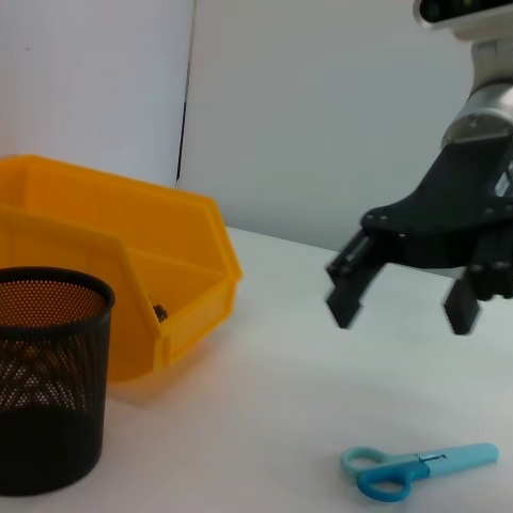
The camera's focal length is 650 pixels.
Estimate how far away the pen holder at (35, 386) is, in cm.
37.0
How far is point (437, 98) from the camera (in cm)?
81.2
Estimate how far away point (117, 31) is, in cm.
67.4
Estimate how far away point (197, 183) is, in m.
0.905
